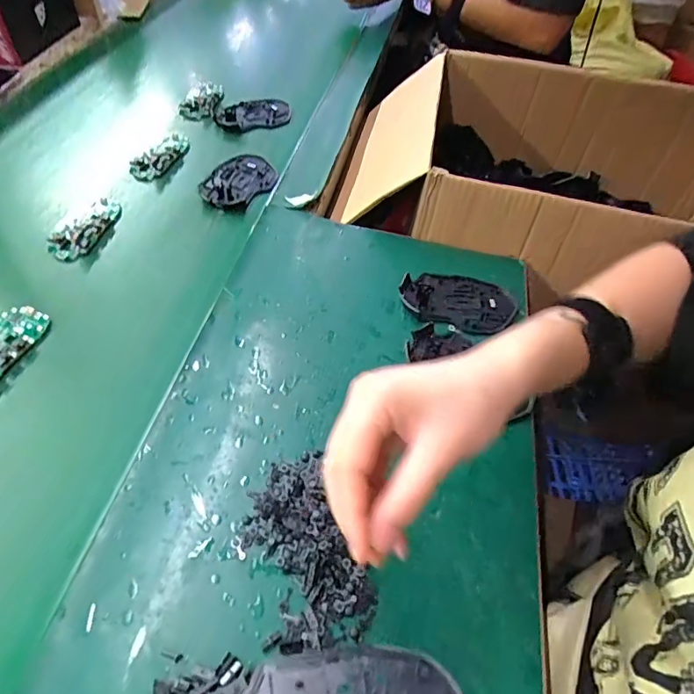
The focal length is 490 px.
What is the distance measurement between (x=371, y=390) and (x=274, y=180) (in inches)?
16.70

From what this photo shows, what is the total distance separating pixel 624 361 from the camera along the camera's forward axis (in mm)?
318

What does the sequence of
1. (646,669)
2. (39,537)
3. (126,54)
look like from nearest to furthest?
(646,669)
(39,537)
(126,54)

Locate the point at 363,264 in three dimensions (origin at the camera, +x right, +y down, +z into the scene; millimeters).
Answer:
(17, -86, 518)

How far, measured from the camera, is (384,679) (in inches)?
9.40

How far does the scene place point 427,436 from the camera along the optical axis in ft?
0.82

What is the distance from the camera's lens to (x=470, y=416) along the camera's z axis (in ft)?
0.83

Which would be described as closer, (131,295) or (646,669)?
(646,669)

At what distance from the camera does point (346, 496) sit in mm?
244

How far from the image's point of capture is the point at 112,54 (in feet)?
2.81

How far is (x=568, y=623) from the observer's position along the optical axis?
1.254 feet

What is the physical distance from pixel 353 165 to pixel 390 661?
803mm

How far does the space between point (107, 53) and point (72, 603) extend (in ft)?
2.92

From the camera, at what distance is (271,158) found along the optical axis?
63.0 centimetres

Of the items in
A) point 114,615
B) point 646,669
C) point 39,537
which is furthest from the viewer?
point 39,537

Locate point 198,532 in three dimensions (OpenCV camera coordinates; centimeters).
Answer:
(-10.0, 12.6, 33.5)

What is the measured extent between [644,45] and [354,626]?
8.661ft

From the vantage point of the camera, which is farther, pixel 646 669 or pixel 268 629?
pixel 268 629

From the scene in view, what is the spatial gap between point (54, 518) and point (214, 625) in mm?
151

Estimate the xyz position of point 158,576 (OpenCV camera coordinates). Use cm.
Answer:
(-12.0, 14.7, 31.6)

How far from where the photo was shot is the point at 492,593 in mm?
333

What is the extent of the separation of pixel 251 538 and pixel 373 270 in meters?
0.29

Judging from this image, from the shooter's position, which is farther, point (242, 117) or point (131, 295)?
point (242, 117)
